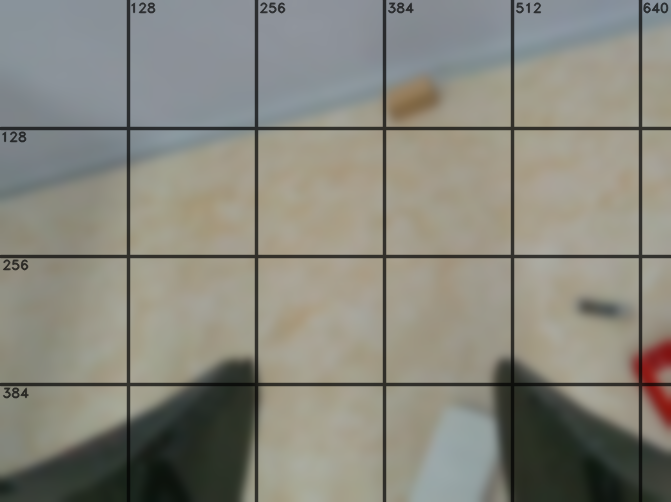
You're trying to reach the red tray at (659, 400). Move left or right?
right
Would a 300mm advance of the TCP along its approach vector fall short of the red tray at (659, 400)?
Nope
